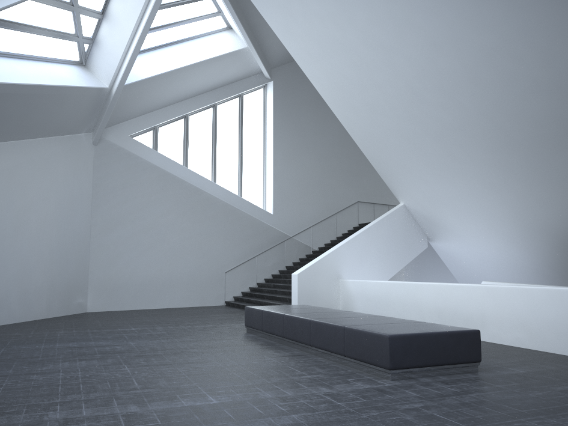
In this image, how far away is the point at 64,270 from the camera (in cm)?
1630

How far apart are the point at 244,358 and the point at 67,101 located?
1019cm

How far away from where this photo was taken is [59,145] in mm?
16176

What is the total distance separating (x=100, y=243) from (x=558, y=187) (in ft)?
45.5

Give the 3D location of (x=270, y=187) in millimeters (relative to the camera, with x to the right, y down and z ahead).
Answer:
(-591, -1086, 22889)

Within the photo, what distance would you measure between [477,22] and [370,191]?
17.9 metres

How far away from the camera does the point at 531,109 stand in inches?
379

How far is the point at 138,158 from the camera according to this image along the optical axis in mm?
19085

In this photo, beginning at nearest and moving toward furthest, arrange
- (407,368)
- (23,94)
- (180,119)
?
(407,368) → (23,94) → (180,119)

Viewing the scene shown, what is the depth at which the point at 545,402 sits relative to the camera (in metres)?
5.60

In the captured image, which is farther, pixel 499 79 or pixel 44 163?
pixel 44 163

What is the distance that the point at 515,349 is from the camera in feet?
30.4

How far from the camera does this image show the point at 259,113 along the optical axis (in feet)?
76.7

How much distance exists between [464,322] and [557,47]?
555 cm

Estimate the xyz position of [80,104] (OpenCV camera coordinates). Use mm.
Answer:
(-6025, -3211, 15859)

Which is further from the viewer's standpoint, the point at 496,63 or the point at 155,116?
the point at 155,116

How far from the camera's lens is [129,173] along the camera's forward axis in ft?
61.8

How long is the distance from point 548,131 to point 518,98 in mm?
882

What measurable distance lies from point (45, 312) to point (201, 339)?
22.7 ft

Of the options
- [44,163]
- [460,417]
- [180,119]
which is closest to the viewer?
[460,417]

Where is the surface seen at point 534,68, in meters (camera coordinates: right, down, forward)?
(4.15, -2.39, 8.74)

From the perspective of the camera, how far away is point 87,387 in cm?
641

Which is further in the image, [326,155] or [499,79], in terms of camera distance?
[326,155]
